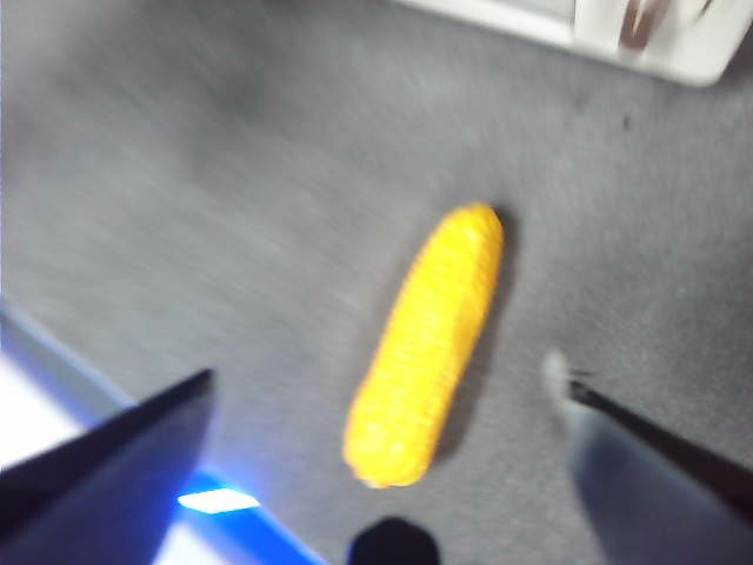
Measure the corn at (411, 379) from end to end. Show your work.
Physical size ≈ 13.7 cm
Edge pixels: (371, 485), (479, 203)
Size in pixels = sqrt((479 - 371)^2 + (485 - 203)^2) = 302 px
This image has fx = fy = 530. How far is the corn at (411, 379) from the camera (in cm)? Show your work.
Depth = focal length * physical size / size in pixels = 530 * 13.7 / 302 = 24.0 cm
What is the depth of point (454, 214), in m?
0.253
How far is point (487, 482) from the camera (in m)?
0.081
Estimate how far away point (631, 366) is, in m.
0.236
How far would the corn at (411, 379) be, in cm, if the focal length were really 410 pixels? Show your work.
Depth = focal length * physical size / size in pixels = 410 * 13.7 / 302 = 18.6 cm
